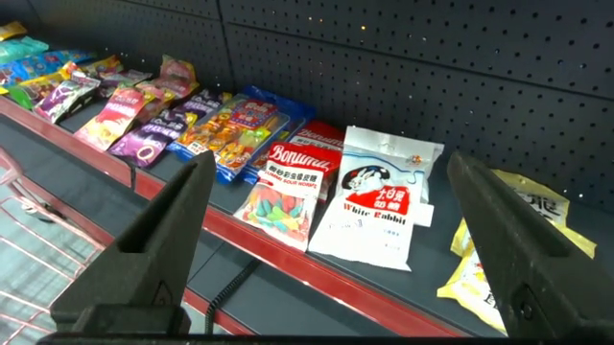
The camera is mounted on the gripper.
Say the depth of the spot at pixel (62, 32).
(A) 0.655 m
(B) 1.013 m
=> (B) 1.013 m
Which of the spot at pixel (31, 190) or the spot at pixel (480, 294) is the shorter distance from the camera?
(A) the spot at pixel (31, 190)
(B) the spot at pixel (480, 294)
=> (B) the spot at pixel (480, 294)
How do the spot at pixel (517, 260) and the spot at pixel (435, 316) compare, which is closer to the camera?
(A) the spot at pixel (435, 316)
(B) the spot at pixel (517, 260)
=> (B) the spot at pixel (517, 260)
